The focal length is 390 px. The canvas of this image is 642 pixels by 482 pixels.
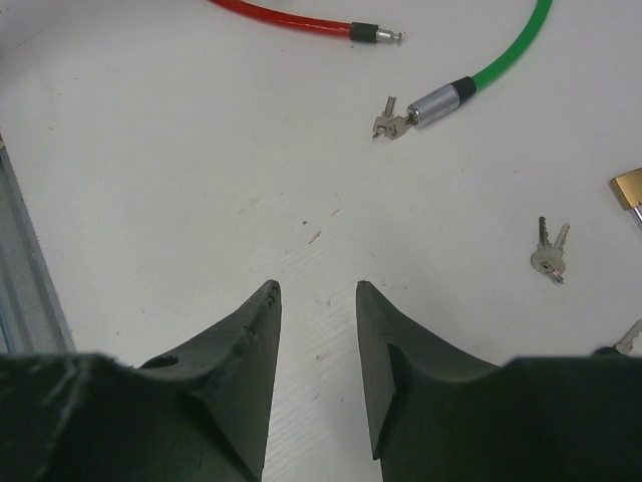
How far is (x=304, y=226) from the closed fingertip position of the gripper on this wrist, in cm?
19.1

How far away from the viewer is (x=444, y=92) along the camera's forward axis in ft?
1.072

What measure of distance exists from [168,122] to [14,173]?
0.583 ft

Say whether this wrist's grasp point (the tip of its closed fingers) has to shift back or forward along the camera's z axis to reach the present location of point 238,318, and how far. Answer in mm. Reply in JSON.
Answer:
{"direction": "back", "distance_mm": 45}

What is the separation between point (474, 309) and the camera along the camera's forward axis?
297 mm

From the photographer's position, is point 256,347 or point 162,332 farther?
point 162,332

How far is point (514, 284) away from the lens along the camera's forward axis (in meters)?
0.296

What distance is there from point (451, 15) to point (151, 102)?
310 millimetres

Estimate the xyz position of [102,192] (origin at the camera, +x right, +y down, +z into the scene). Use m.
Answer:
(-0.217, -0.051, 0.383)

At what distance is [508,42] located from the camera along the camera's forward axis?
1.149 ft

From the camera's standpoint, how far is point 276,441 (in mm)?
296

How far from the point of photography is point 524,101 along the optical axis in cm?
33.3

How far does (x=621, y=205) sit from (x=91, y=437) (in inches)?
14.43

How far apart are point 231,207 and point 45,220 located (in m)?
0.197

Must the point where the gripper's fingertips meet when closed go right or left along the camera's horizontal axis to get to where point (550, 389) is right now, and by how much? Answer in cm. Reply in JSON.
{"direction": "right", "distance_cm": 2.1}

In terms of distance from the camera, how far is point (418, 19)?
0.373 m

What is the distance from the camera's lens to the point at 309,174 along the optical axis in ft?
1.147

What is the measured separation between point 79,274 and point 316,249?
226 mm

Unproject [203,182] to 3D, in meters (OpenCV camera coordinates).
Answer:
(-0.112, -0.058, 0.366)

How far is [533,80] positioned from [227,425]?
378 mm

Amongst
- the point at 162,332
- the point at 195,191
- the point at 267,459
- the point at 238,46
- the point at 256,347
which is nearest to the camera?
the point at 256,347

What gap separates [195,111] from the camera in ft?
1.277

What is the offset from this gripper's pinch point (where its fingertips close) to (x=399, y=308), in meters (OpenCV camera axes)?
(0.062, 0.033, 0.157)

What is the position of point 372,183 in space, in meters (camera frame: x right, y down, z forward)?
(0.043, -0.052, 0.337)

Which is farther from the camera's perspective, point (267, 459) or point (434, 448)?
point (267, 459)

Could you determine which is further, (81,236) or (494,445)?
(81,236)

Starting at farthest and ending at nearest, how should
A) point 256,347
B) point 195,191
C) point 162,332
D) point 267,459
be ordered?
1. point 195,191
2. point 162,332
3. point 267,459
4. point 256,347
